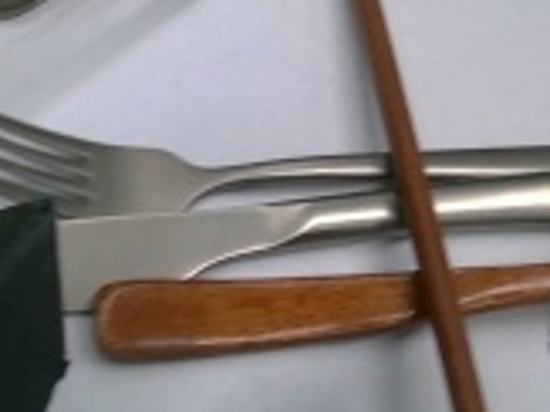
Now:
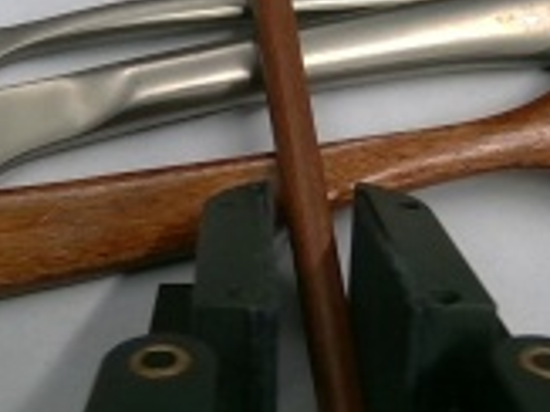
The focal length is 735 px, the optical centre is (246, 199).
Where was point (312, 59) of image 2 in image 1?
[438, 207]
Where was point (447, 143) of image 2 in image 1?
[531, 276]
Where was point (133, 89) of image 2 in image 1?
[310, 218]
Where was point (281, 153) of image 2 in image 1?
[424, 271]
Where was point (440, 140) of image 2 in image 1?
[529, 273]
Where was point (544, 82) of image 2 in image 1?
out of view
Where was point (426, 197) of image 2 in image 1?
[515, 316]
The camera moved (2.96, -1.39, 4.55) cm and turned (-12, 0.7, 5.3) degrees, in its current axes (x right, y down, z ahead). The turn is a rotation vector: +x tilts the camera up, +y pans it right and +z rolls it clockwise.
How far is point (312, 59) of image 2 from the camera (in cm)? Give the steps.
Same point in image 1: (438, 207)
Lens distortion: small
With the camera's turn undone = (438, 207) rotated by (12, -0.7, -5.3) degrees = (425, 34)
Disparity in x = 425 − 312 = 113 px
Pixels from centre = 425 − 246 = 179 px
Depth = (focal length × move right − pixels from centre × move ahead) / disparity = (735 × 2.96 − 179 × 4.55) / 113 = (2175.6 − 814.45) / 113 = 1361.15 / 113 = 12.0 cm
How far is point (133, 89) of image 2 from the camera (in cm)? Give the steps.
Same point in image 1: (310, 218)
Lens distortion: small
With the camera's turn undone = (310, 218) rotated by (12, -0.7, -5.3) degrees = (296, 57)
Disparity in x = 296 − 133 = 163 px
Pixels from centre = 296 − 246 = 50 px
Depth = (focal length × move right − pixels from centre × move ahead) / disparity = (735 × 2.96 − 50 × 4.55) / 163 = (2175.6 − 227.5) / 163 = 1948.1 / 163 = 12.0 cm
